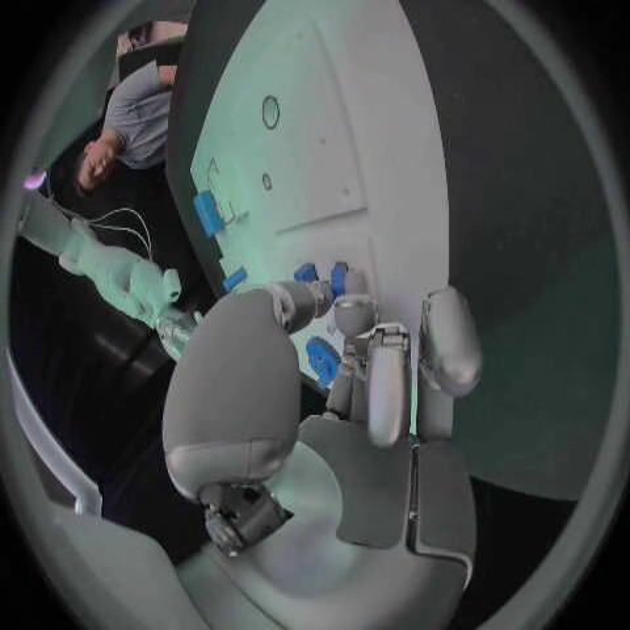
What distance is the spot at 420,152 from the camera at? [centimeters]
7.1 centimeters
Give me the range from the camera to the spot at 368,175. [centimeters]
9.5 centimeters
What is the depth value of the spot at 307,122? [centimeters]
9.3 centimeters
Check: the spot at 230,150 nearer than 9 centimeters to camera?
No
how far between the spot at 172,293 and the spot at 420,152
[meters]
0.436 meters
